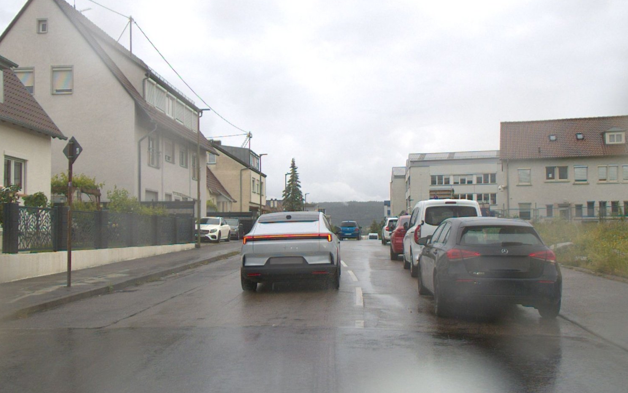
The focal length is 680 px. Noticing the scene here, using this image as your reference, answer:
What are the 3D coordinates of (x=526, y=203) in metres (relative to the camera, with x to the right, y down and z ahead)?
(19.75, 0.58, 64.07)

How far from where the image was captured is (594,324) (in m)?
9.41

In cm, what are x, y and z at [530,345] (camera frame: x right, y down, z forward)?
(298, 195, 947)

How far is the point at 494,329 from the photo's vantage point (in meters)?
9.61

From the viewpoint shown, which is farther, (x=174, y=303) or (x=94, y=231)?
(x=94, y=231)

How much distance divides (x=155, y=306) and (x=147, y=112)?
23873 millimetres

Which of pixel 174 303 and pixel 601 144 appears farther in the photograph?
pixel 601 144

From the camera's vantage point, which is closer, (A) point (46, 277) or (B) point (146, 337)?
(B) point (146, 337)

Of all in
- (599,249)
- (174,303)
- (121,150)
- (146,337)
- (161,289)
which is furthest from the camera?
(121,150)

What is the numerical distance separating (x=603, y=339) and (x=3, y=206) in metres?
13.5

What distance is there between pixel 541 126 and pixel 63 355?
66.7 m

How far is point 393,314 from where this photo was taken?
33.9ft

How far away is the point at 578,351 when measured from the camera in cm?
774

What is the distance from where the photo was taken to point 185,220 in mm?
30144

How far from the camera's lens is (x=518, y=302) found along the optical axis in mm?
9889

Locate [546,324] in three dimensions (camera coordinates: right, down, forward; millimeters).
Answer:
(3225, 1692, 9552)

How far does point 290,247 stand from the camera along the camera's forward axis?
1261cm

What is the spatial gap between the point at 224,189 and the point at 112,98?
113ft

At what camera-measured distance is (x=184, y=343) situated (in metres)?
8.08

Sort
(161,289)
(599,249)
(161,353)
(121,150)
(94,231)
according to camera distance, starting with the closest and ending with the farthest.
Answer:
(161,353), (161,289), (599,249), (94,231), (121,150)

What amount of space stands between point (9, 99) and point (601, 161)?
53690 mm

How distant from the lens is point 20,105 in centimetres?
2389

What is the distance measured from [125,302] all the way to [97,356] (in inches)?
209
